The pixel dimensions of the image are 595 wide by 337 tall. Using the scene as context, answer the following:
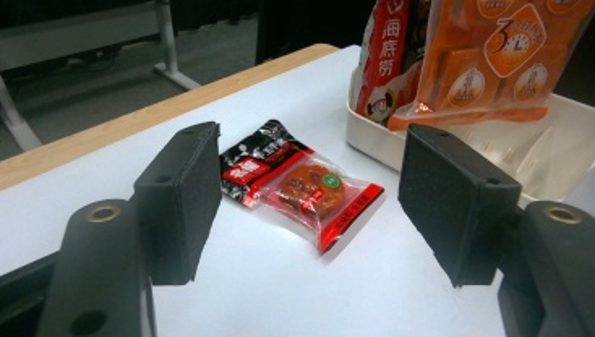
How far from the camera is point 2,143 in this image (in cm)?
136.7

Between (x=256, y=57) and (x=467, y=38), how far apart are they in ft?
4.711

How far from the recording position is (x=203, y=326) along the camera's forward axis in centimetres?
24.5

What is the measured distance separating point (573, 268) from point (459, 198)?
0.087ft

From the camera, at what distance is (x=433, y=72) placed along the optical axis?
1.038ft

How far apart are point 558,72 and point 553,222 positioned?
1.120 ft

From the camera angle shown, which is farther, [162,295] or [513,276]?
[162,295]

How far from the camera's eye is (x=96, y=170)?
1.167ft

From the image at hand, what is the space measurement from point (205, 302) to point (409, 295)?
6.21 inches

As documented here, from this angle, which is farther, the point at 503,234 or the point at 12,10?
the point at 12,10

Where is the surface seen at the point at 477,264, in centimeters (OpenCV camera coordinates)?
(4.2, 2.2, 8.2)

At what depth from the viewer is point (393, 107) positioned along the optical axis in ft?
1.284

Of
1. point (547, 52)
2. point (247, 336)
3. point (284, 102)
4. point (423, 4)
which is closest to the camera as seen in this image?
point (247, 336)

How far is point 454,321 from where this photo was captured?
0.871ft

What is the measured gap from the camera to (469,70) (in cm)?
31.5

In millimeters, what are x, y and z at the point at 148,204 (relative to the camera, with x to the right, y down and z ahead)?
(-32, 8, 75)

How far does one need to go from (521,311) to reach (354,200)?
0.883ft

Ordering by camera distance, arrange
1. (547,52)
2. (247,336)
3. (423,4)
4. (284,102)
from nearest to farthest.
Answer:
(247,336) < (547,52) < (423,4) < (284,102)

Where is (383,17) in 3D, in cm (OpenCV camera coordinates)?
(7.9, -14.0, 32.5)

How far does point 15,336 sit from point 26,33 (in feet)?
5.703

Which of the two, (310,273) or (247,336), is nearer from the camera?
(247,336)

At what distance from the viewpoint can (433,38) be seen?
0.987 ft

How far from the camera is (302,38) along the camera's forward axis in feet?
5.080
